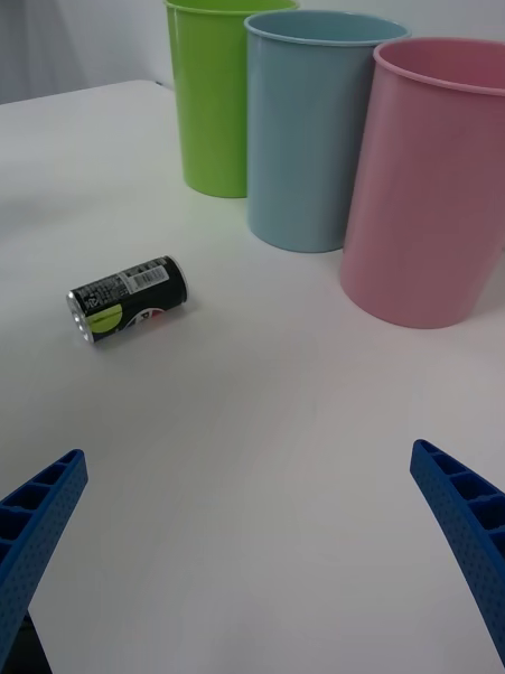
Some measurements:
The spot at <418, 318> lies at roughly 44 cm from the camera.
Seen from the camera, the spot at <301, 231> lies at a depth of 52 cm.
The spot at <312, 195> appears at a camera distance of 48 cm.
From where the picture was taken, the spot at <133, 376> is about 39 cm away.
